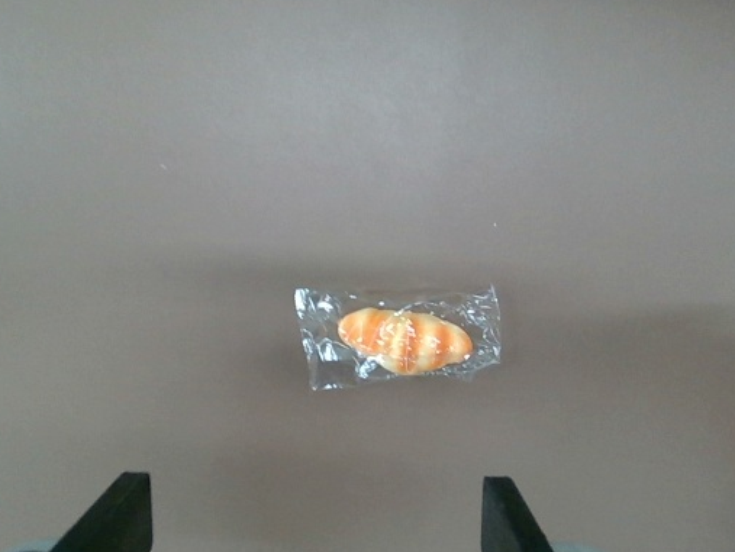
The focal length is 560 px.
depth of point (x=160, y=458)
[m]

0.595

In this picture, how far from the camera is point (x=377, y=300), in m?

0.566

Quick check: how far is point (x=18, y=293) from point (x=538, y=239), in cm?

53.2

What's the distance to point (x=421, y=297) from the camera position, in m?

0.568

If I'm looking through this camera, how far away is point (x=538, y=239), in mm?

565

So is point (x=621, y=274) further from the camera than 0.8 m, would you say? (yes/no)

no

